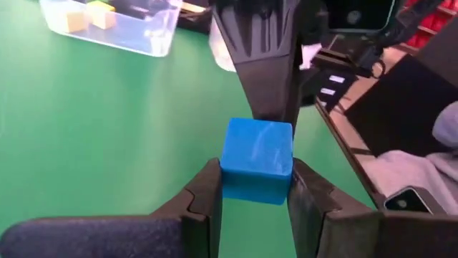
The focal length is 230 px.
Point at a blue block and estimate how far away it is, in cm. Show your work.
Position in the image: (256, 157)
Opposite edges: (252, 200), (261, 120)
Apparent size = sqrt((261 - 252)^2 + (200 - 120)^2) = 81 px
Real size ≈ 3.5 cm
Distance from the camera = focal length * real size / apparent size = 230 * 3.5 / 81 = 9.9 cm
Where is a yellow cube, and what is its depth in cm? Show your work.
Position in the image: (102, 15)
Opposite edges: (89, 15), (114, 15)
Apparent size = 114 - 89 = 25 px
Real size ≈ 3.6 cm
Distance from the camera = focal length * real size / apparent size = 230 * 3.6 / 25 = 33.1 cm
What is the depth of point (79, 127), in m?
0.242
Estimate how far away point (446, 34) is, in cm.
160.8
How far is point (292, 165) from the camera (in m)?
0.093
